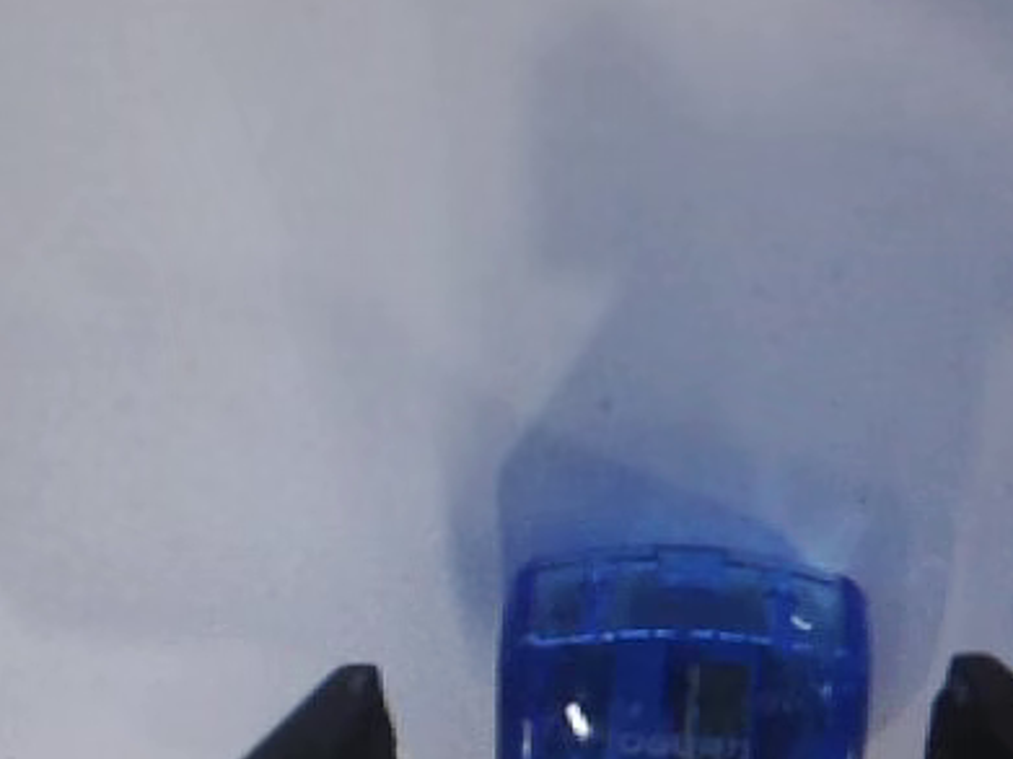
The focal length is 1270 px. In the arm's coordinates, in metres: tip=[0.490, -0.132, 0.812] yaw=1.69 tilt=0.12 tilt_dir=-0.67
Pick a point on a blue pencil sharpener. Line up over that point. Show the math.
Blue pencil sharpener: at (682, 742)
Going straight down, the gripper lands at: (651, 684)
Error right in the picture ~ 0.003 m
Error up in the picture ~ -0.005 m
Picture right, in the arm's axes = (cos(yaw), sin(yaw)) = (cos(1.69), sin(1.69)) = (-0.119, 0.993)
Picture up, in the arm's axes = (-sin(yaw), cos(yaw)) = (-0.993, -0.119)
Move = error right * picture right + error up * picture up = 0.003 * (-0.119, 0.993) + (-0.005) * (-0.993, -0.119) = (0.005, 0.004) m
New position = tip + move = (0.490, -0.132) + (0.005, 0.004) = (0.495, -0.128) m
Distance to move = sqrt(0.005**2 + 0.004**2) = 0.006 m
Lined up to begin with (within 0.02 m)? 0.006 < 0.02, so yes
